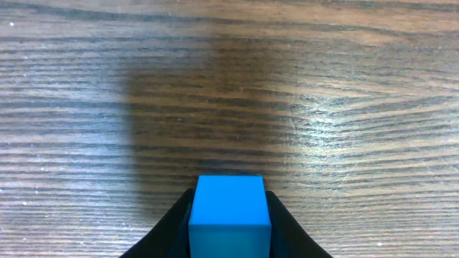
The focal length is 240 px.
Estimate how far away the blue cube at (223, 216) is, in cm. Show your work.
Physical span: about 2.4 cm
Endpoints: (190, 216), (269, 216)
Span in the image = 269 - 190 = 79 px
Distance from the camera = focal length * physical span / span in the image = 240 * 2.4 / 79 = 7.3 cm
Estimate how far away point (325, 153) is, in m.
0.090
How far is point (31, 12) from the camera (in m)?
0.073
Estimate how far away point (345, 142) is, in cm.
8.9
